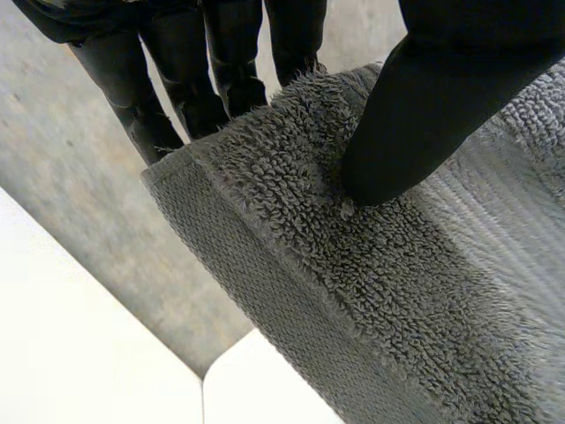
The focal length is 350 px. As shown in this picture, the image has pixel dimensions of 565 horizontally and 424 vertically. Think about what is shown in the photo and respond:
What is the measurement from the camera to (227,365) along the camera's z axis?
2.192 feet

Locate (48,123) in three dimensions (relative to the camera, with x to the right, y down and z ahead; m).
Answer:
(-0.376, -0.147, 0.549)

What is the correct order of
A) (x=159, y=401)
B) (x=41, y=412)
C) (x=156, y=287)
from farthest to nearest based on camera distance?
(x=156, y=287) → (x=159, y=401) → (x=41, y=412)

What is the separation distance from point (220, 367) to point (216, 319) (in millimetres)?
93

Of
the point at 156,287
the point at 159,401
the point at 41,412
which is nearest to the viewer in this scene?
the point at 41,412

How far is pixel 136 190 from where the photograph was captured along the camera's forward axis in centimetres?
60.6

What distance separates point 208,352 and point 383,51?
70.3 centimetres

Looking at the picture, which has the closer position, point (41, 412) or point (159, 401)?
point (41, 412)

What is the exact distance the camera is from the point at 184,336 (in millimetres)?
685

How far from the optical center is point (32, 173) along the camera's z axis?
21.99 inches

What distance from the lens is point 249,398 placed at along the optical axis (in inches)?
21.79

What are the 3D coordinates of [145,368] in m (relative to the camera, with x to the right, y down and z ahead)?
(-0.220, 0.245, 0.549)

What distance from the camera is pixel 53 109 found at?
0.546 m

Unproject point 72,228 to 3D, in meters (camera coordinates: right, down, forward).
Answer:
(-0.362, 0.023, 0.591)

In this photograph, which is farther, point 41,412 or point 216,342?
point 216,342

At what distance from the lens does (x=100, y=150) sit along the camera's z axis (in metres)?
0.578

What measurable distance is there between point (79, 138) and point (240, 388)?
0.498 meters

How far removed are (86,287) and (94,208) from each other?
13.4 centimetres

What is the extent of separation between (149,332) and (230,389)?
0.603ft

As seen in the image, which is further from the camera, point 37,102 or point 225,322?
point 225,322

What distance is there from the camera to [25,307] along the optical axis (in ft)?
1.374

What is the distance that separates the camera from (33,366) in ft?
1.221

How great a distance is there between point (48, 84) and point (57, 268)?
0.288 meters
